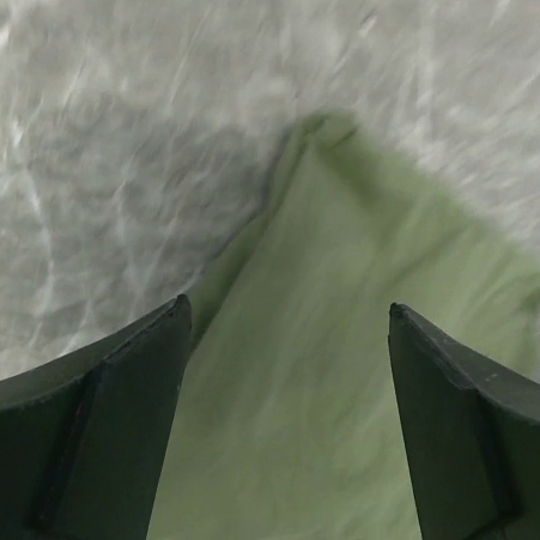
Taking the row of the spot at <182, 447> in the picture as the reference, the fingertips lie above it.
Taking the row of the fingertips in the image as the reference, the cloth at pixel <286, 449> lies below it.
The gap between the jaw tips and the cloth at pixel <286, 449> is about 0.149 metres.
